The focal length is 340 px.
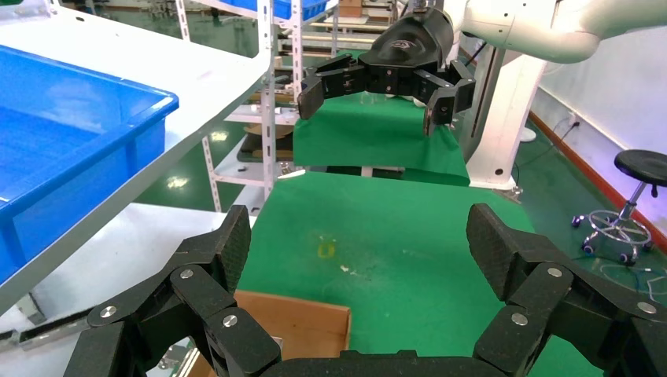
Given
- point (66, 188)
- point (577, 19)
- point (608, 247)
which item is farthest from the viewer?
point (608, 247)

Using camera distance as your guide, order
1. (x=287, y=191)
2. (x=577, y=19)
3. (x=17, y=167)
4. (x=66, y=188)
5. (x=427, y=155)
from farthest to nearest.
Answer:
1. (x=427, y=155)
2. (x=287, y=191)
3. (x=577, y=19)
4. (x=17, y=167)
5. (x=66, y=188)

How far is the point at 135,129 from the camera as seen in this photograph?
31.4 centimetres

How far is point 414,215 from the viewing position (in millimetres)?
773

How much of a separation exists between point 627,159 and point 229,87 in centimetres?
225.3

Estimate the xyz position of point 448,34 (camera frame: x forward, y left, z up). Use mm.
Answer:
(360, -121, 167)

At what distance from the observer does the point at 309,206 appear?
30.45 inches

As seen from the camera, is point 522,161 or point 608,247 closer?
point 608,247

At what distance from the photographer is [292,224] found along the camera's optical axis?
71.8cm

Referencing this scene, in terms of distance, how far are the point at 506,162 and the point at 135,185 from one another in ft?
6.58

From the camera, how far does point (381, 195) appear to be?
0.83 meters

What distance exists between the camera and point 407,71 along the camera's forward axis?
0.32m

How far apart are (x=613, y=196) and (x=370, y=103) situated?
7.347 feet

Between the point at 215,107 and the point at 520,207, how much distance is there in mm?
727

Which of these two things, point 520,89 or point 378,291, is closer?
point 378,291

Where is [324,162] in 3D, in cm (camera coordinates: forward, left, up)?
(146.1, 4.2, 12.6)

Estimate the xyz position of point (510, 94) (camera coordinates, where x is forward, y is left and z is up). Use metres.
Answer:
(1.745, -0.906, 0.504)

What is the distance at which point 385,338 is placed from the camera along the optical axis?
0.52 meters

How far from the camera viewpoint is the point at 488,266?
0.451ft

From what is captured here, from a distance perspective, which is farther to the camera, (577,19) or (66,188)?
(577,19)

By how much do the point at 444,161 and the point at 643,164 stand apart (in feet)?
4.34

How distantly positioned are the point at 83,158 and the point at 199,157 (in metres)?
2.52

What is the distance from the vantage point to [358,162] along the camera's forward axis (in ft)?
4.77
